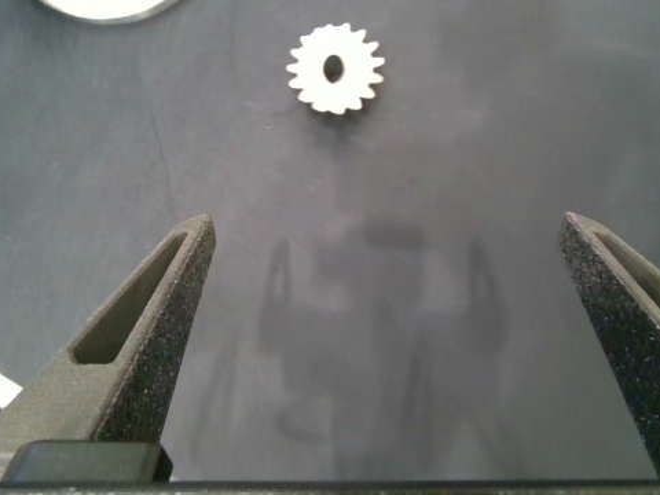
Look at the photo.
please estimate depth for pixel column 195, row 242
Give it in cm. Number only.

11.0

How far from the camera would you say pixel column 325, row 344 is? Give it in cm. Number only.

24.9

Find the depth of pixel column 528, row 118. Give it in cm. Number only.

23.4

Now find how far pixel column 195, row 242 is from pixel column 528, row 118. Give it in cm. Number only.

19.7

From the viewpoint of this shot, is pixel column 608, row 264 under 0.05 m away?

no

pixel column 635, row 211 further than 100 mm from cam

yes

